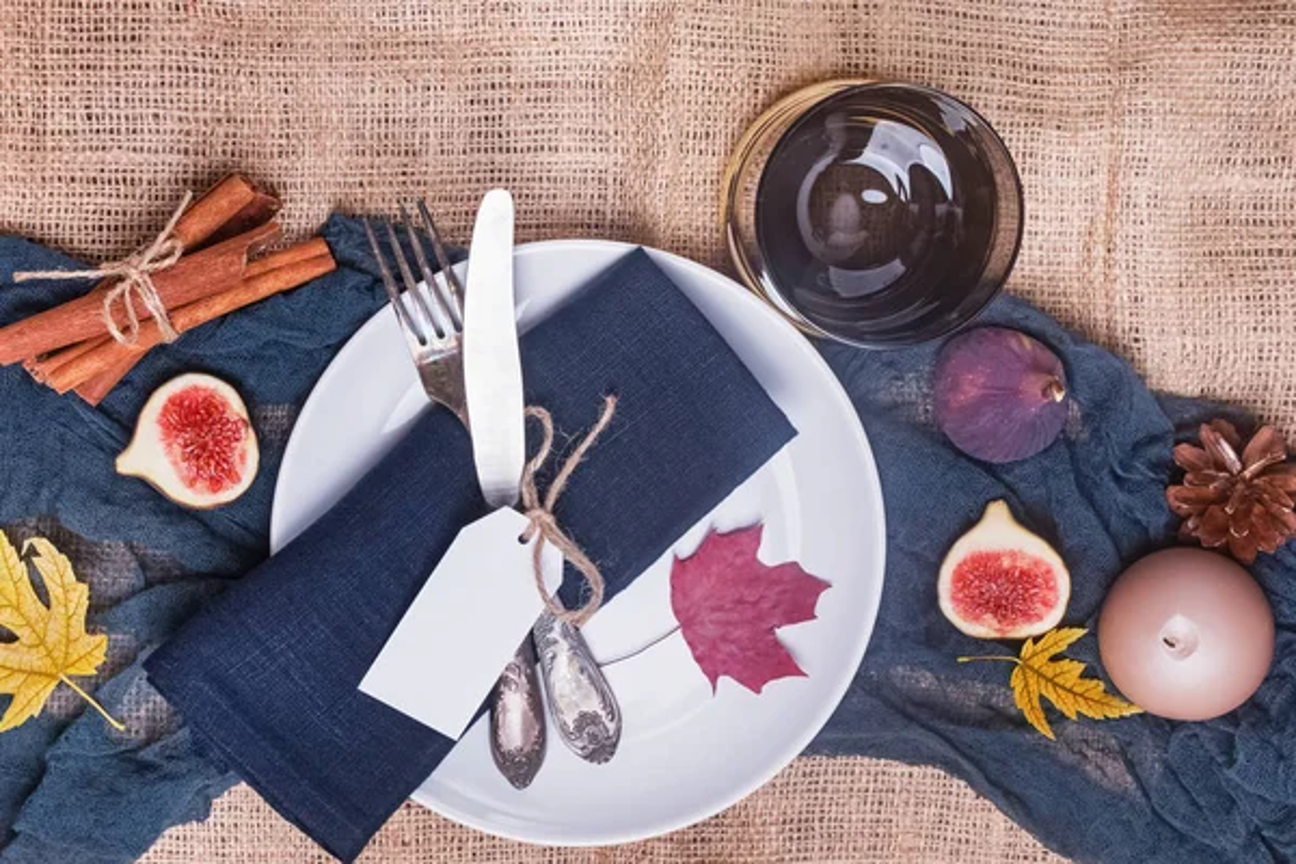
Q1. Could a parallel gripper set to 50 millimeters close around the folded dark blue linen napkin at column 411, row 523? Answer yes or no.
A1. No.

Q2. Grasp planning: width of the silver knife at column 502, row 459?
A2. 18 millimeters.

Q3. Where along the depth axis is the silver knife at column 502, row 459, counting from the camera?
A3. 679 millimeters.

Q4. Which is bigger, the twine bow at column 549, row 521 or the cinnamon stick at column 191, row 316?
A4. The cinnamon stick.

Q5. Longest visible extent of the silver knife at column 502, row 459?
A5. 228 millimeters.

